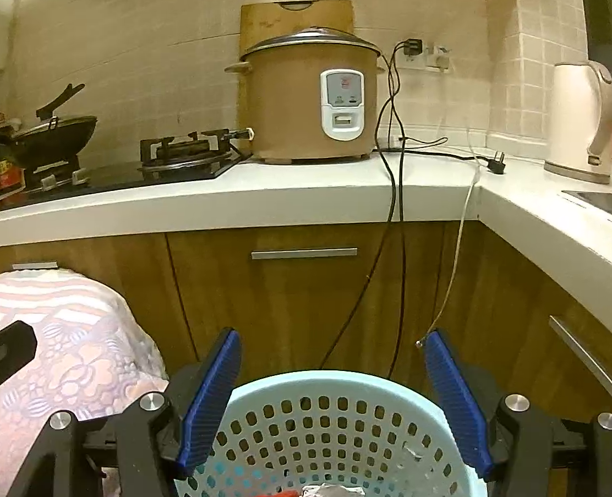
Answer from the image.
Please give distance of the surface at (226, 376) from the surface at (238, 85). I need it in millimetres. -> The actual distance between the surface at (226, 376) and the surface at (238, 85) is close to 959 mm.
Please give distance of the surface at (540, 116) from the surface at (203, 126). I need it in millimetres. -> The actual distance between the surface at (540, 116) and the surface at (203, 126) is close to 964 mm.
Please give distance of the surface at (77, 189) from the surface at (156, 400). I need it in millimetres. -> The actual distance between the surface at (77, 189) and the surface at (156, 400) is close to 600 mm.
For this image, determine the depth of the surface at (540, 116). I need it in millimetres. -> The surface at (540, 116) appears at a camera distance of 709 mm.
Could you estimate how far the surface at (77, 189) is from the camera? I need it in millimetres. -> Measured from the camera, the surface at (77, 189) is 513 mm away.
